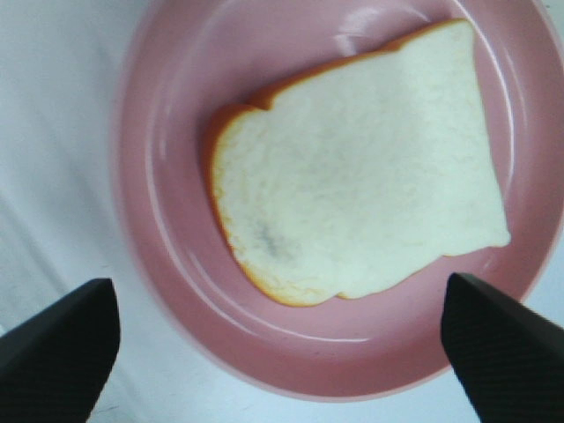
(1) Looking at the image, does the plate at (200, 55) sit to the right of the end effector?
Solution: no
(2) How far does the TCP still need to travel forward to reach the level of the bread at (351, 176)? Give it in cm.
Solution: approximately 7.0 cm
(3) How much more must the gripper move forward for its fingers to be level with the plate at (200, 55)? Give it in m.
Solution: approximately 0.084 m
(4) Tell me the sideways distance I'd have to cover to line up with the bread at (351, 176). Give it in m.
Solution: 0.031 m right
